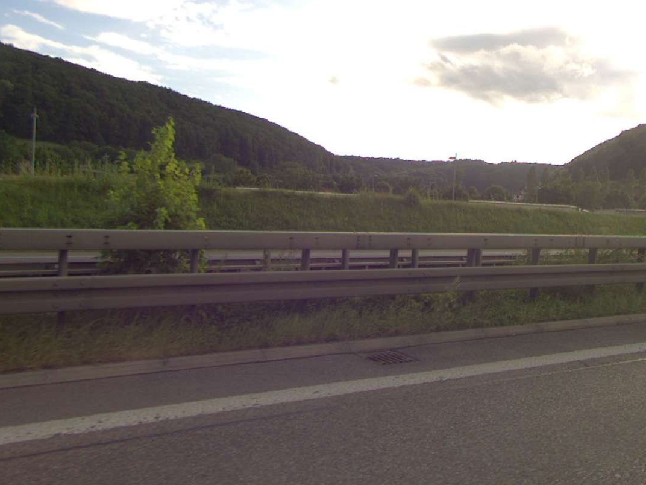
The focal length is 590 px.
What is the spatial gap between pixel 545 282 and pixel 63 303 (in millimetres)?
6372

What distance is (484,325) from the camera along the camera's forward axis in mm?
7707

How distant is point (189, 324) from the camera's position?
648cm

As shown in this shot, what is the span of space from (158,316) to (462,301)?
13.6 ft

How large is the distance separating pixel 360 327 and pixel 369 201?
27.2 meters

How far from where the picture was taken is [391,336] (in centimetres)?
693

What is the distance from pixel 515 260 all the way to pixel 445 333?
132 inches

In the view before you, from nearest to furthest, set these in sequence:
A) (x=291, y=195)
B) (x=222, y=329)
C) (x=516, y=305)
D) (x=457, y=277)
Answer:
(x=222, y=329), (x=457, y=277), (x=516, y=305), (x=291, y=195)

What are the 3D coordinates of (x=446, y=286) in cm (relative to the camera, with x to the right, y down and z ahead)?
(160, 54, 763)

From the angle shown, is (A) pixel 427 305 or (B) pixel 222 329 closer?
(B) pixel 222 329

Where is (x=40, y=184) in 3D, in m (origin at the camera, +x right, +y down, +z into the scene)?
(-12.20, -2.44, 26.10)

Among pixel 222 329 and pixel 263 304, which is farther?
pixel 263 304

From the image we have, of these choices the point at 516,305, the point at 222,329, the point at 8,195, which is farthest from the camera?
the point at 8,195

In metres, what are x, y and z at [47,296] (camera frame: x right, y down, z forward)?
(-2.52, 0.47, 5.57)

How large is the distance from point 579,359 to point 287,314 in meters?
3.27

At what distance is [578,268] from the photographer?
9.07 metres

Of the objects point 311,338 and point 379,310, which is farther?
point 379,310

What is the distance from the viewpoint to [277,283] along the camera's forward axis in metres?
6.62

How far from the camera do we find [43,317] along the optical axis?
5751 millimetres

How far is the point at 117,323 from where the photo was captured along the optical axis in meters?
6.24

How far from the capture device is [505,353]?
653 centimetres

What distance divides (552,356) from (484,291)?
220 cm

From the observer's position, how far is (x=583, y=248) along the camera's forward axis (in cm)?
967
